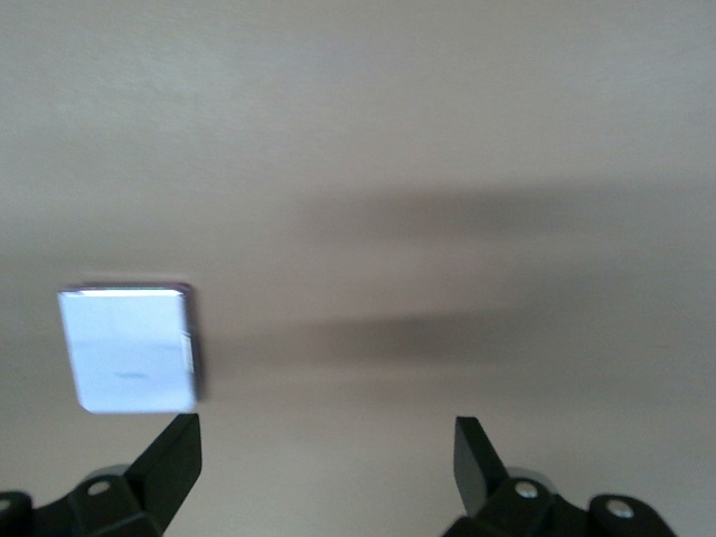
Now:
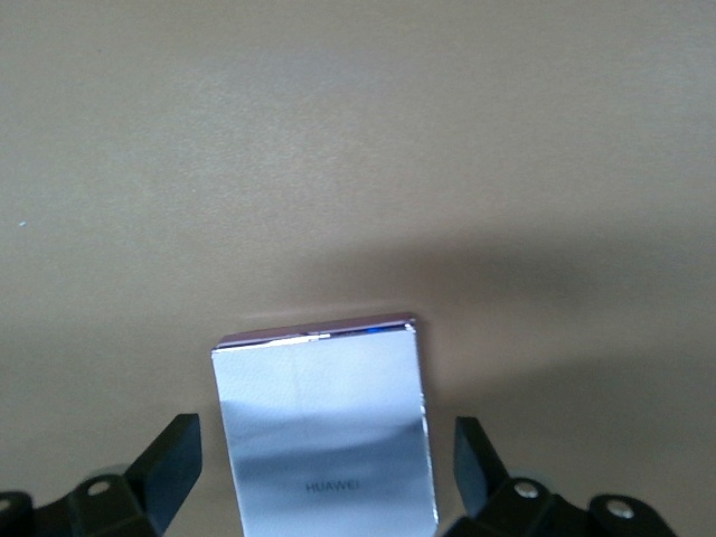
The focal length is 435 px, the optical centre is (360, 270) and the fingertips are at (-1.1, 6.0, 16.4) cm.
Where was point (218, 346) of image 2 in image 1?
[67, 290]
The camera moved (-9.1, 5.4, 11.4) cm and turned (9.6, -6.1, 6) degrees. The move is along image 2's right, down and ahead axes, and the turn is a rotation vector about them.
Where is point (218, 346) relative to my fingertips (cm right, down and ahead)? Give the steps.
Match in image 1: (67, 290)
Lens distortion: small
With the camera's turn undone = (67, 290) rotated by (-9.6, 6.1, -6) degrees = (131, 388)
Disparity in x = 131 - 218 = -87 px
Pixels from centre = 131 - 360 = -229 px
Depth = (focal length · move right - pixels from centre · move ahead) / disparity = (435 · (-9.1) - (-229) · 11.4) / (-87) = (-3958.5 - (-2610.6)) / (-87) = -1347.9 / (-87) = 15.5 cm
Right of the camera = (x - centre x) · depth / focal length = (218 - 360) · 15.5 / 435 = -5.1 cm
Down from the camera = (y - centre y) · depth / focal length = (346 - 270) · 15.5 / 435 = 2.7 cm
From the fingertips = (right, down, depth) - fingertips = (-5.1, 2.7, 15.5) - (-1.1, 6.0, 16.4) = (-4.0, -3.3, -0.9) cm
Would closing now pinch that exact spot? no
